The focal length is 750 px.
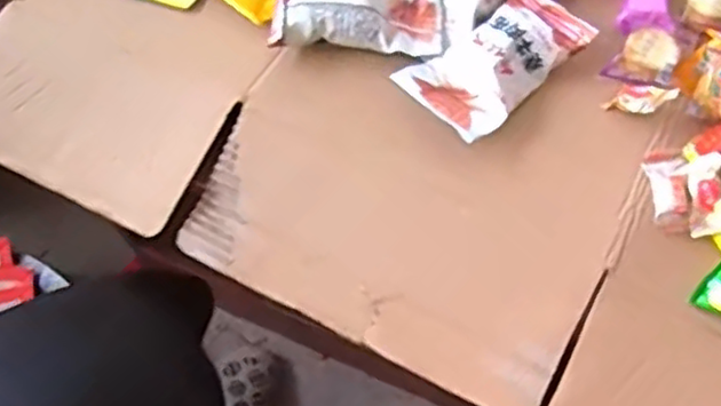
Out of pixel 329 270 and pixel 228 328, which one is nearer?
pixel 329 270

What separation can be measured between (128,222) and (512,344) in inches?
10.98

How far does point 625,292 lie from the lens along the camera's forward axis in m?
0.48

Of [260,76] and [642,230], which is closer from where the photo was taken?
[642,230]

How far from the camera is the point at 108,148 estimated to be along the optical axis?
56.4 cm

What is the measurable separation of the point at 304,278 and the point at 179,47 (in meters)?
0.21

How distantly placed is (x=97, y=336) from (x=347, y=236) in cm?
16.8

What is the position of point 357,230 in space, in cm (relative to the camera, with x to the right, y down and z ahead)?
(-0.1, 1.9, 52.2)

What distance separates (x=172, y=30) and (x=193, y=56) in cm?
3.2

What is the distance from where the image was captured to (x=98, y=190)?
0.55 m

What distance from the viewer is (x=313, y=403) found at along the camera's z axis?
960mm

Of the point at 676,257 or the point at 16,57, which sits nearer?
the point at 676,257

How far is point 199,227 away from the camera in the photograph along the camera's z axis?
540mm

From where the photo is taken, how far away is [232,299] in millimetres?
989

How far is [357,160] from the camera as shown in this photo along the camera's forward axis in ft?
1.77

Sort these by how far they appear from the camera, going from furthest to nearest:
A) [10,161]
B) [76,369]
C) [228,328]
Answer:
[228,328] > [10,161] > [76,369]

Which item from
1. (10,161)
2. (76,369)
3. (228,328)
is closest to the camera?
(76,369)

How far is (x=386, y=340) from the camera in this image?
1.628 feet

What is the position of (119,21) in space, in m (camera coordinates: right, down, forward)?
(-0.191, -0.145, 0.605)

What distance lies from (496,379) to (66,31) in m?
0.42

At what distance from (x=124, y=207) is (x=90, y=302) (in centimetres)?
8.6

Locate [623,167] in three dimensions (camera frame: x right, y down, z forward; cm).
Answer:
(18.4, -2.5, 50.9)

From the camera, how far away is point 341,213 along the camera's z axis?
52.8 cm
